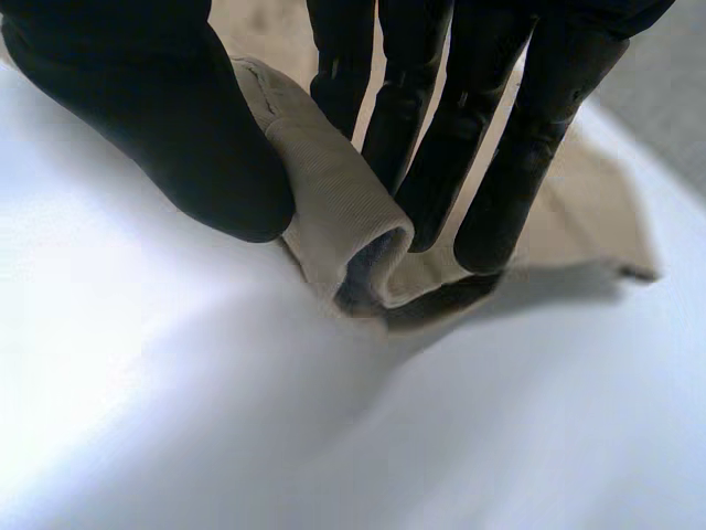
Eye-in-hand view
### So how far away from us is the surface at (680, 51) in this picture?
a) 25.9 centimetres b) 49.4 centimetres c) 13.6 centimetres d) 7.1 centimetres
b)

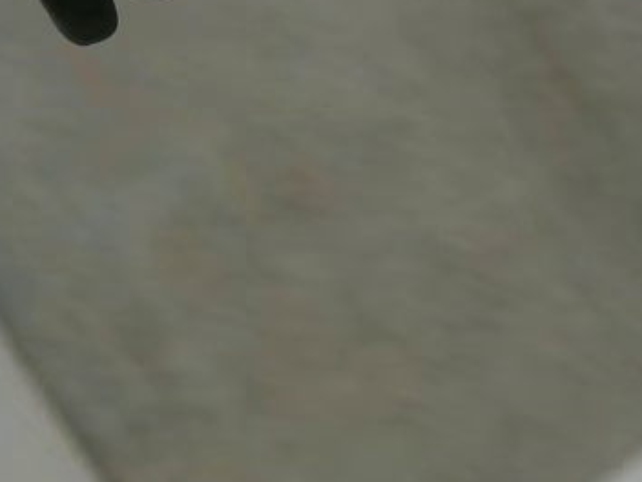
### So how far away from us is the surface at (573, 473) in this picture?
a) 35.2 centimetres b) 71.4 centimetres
b)

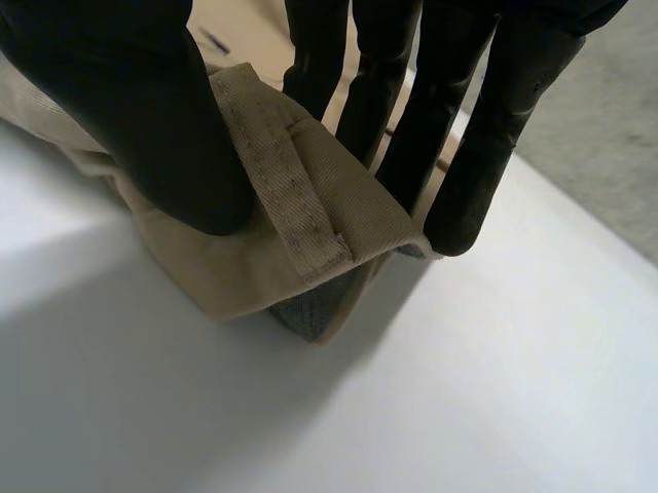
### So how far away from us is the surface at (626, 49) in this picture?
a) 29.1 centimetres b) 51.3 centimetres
b)

